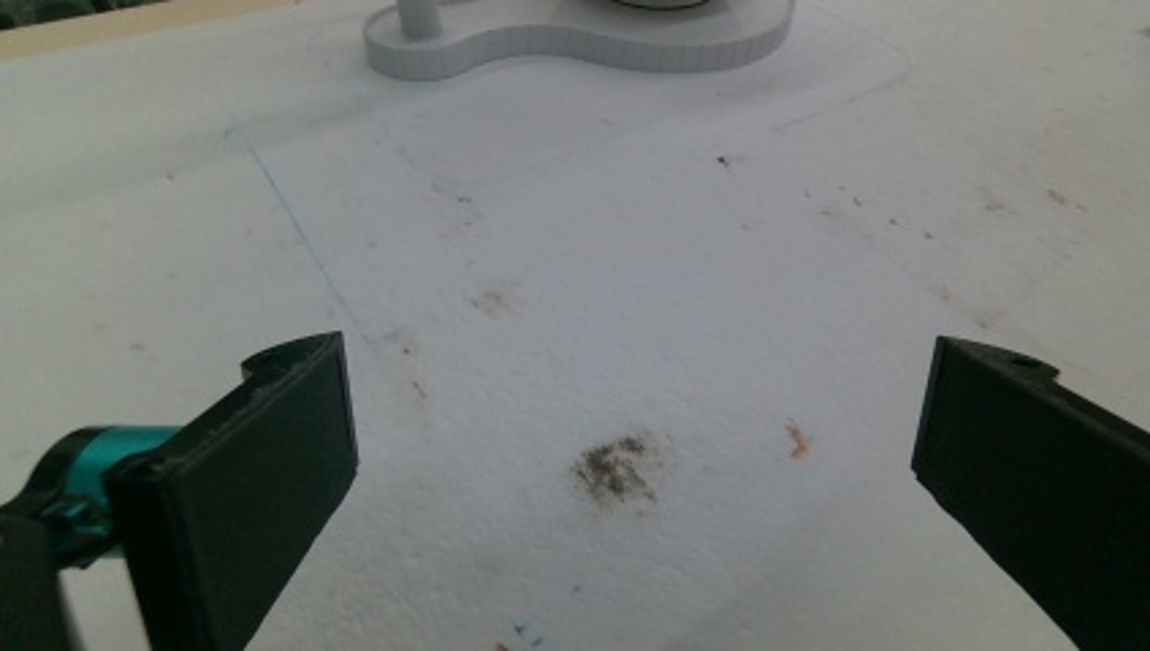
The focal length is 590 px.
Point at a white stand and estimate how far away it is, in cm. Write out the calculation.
Pixel: (720, 33)
Opposite edges: (367, 40), (782, 40)
Size in pixels = 782 − 367 = 415 px
Real size ≈ 22.6 cm
Distance = focal length × real size ÷ size in pixels = 590 × 22.6 ÷ 415 = 32.1 cm
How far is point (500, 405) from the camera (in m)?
0.170
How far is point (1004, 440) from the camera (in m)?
0.077
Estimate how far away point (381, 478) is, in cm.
15.4
